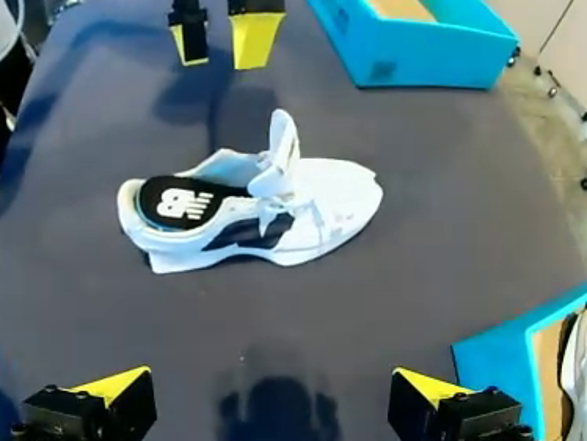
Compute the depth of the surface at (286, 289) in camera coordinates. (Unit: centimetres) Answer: Somewhere near 37.1 centimetres.
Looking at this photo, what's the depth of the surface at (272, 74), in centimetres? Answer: 51.1 centimetres or so.
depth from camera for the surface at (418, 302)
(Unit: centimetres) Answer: I'd estimate 37.4 centimetres.
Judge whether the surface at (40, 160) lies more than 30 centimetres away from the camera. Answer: Yes.
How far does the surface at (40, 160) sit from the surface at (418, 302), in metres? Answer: They're about 0.615 metres apart.
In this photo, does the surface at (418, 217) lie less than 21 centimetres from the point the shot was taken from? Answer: No.
